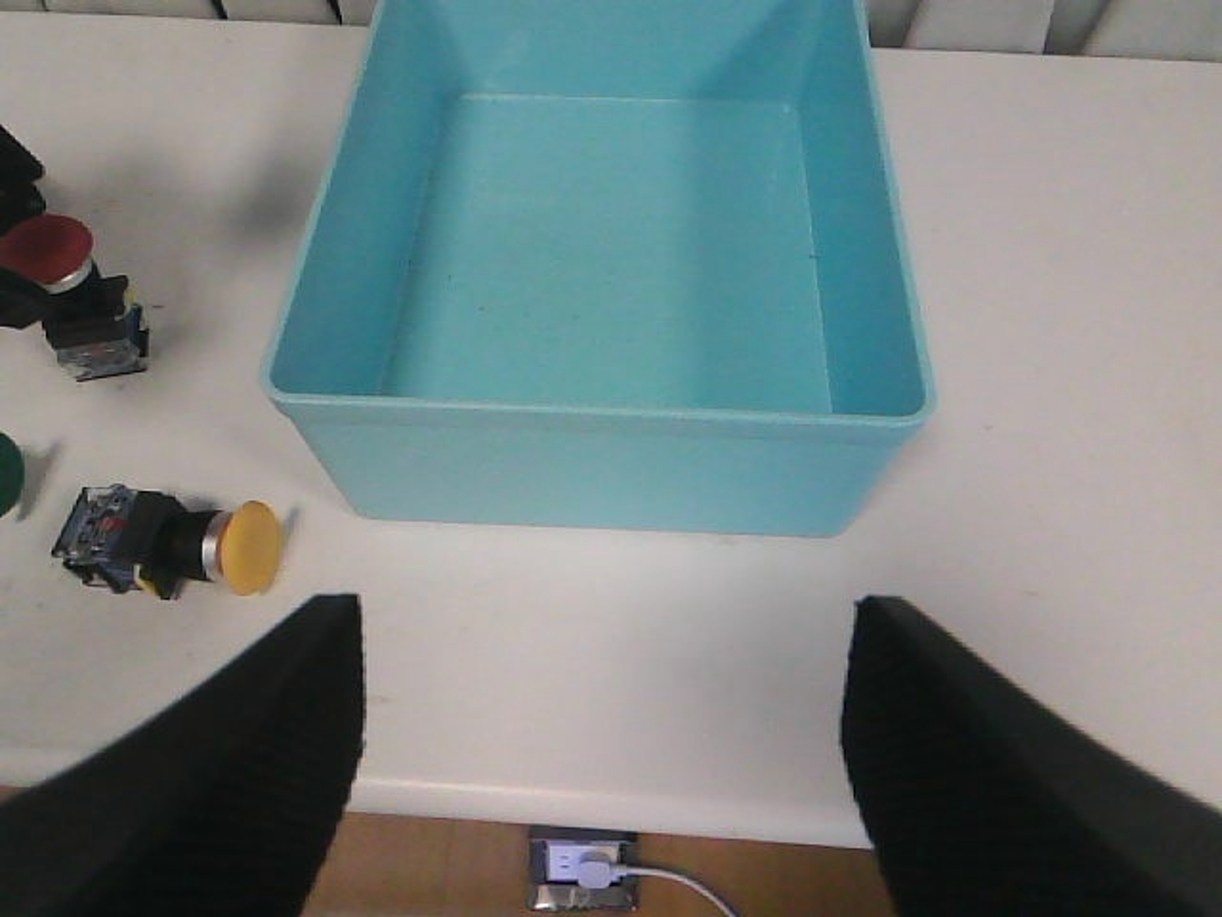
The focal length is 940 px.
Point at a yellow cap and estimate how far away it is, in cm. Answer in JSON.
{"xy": [249, 553], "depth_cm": 37.7}
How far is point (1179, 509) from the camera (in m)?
0.420
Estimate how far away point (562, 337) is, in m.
0.468
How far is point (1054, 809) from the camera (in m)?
0.070
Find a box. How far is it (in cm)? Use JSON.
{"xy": [604, 291], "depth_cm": 48.4}
